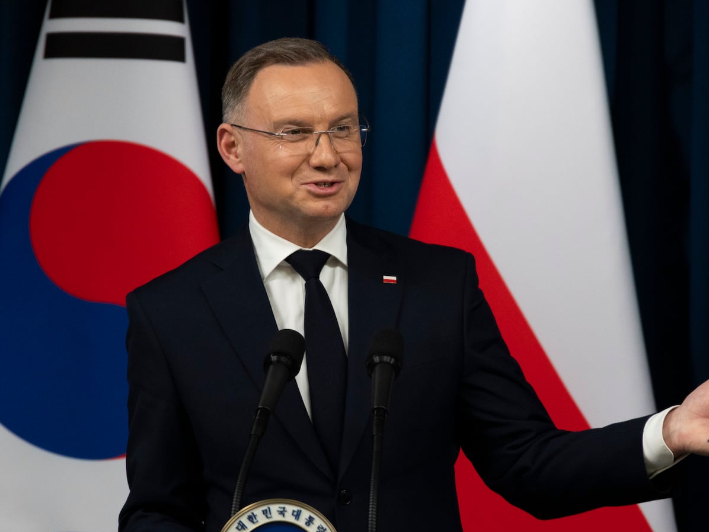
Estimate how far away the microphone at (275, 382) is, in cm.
741.9
